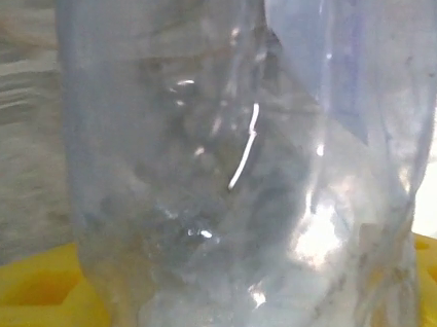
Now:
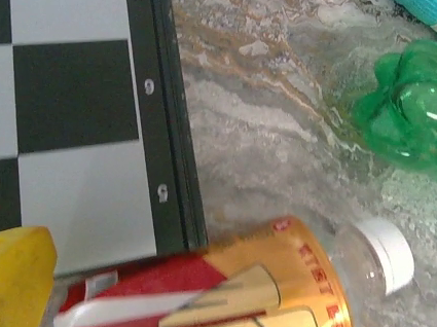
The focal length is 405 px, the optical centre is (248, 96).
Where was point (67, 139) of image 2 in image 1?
out of view
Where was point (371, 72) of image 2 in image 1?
out of view
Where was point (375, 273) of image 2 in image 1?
out of view
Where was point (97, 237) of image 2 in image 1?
out of view
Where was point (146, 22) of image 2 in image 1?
out of view
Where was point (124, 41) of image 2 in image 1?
out of view
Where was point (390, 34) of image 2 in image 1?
out of view
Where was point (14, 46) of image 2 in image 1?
out of view
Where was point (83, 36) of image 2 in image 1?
out of view
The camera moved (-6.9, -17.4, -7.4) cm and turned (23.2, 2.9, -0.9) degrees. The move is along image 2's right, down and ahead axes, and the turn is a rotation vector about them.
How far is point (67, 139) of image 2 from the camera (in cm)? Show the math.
Match in image 1: out of view, so can't triangulate
Depth by eye ≈ 13.9 cm
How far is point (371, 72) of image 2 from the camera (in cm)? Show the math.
Match in image 1: out of view, so can't triangulate
Depth by eye ≈ 23.3 cm
